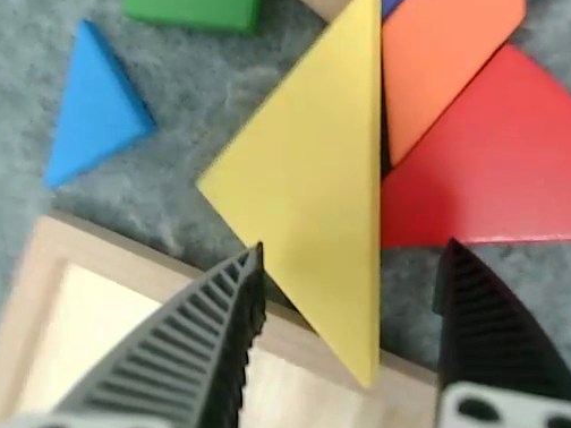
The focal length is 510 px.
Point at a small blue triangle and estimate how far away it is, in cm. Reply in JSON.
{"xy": [105, 118], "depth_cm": 13.8}
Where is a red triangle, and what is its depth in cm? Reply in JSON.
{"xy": [518, 163], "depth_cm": 12.5}
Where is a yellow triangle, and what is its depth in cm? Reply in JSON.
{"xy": [293, 183], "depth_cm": 12.9}
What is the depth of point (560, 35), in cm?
12.8
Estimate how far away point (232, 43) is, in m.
0.139
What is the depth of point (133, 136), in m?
0.138
